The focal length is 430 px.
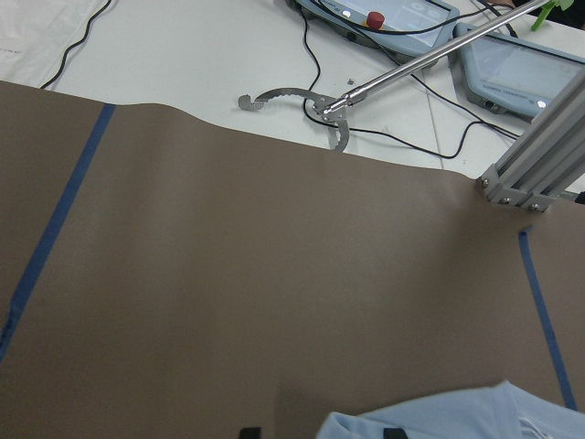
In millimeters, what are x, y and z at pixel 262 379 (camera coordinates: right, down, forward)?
(-20, 102, 277)

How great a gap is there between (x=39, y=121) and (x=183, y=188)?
13.3cm

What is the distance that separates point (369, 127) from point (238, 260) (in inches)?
14.56

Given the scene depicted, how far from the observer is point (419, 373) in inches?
12.00

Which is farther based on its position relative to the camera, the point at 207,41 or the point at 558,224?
the point at 207,41

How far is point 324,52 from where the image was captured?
70.1 cm

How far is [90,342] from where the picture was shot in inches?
10.43

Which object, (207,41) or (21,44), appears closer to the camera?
(21,44)

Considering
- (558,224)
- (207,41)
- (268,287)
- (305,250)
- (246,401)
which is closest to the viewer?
(246,401)

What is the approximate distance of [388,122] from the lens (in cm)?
63.3

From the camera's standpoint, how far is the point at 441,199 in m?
0.410

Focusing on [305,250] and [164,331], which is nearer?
[164,331]

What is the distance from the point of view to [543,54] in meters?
0.815

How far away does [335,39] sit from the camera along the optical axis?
2.397ft

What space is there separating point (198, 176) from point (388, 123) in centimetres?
36.7

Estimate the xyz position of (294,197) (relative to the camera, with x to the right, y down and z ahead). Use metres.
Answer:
(0.002, -0.022, 0.370)

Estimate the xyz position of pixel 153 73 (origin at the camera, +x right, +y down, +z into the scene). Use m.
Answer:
(-0.190, -0.202, 0.579)

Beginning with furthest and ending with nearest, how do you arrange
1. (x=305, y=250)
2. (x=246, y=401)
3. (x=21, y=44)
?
(x=21, y=44) → (x=305, y=250) → (x=246, y=401)

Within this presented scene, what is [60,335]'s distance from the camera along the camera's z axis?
263 mm

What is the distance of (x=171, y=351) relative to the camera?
0.273m

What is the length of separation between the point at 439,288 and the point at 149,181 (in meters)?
0.252

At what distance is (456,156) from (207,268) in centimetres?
45.3

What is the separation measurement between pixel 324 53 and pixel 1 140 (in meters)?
0.510
